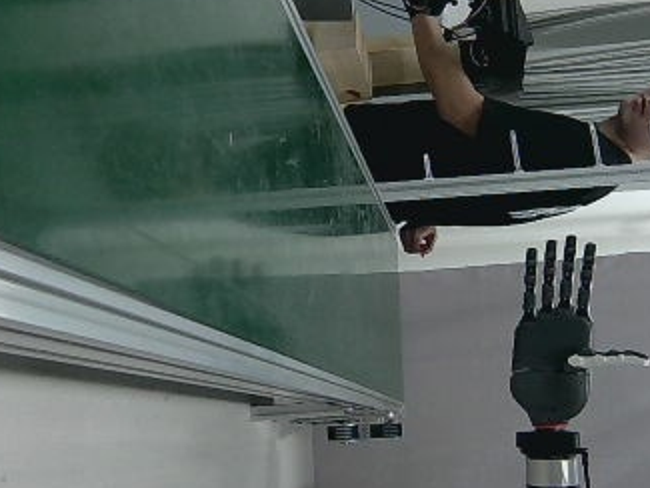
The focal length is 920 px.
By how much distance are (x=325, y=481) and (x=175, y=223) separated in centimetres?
139.6

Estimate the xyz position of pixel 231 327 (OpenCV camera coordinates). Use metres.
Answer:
(-0.048, 0.043, 0.477)

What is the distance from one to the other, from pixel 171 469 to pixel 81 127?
0.72 metres

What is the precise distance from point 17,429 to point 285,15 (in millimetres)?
352

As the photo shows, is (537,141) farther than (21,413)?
Yes

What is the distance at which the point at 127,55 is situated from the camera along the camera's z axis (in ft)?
1.14

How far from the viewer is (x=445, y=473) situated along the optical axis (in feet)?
5.49

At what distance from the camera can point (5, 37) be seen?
25.8cm

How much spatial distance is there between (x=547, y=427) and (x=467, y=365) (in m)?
0.39

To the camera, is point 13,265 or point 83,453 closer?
point 13,265

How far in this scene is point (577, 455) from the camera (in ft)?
4.24

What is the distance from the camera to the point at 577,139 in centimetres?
189.0

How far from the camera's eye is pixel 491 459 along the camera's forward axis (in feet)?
5.46

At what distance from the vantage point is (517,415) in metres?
1.67

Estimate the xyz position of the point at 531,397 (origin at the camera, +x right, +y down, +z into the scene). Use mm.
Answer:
(298, 221, 1326)

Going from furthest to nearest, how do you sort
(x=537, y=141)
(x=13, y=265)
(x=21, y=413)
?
(x=537, y=141) → (x=21, y=413) → (x=13, y=265)

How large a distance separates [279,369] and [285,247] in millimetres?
84

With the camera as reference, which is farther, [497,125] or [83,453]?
[497,125]

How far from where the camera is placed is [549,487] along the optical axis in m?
1.28

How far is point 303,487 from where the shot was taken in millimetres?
1615

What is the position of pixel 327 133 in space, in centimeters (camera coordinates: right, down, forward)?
(0.2, -10.0, 82.9)

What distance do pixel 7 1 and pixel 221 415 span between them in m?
0.94

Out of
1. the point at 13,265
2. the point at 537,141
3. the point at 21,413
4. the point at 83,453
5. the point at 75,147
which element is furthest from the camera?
the point at 537,141
